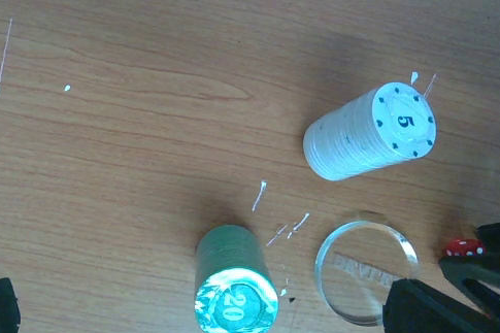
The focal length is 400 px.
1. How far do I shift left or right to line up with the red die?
I'd say 157 mm to the right.
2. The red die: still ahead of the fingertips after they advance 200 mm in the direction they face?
No
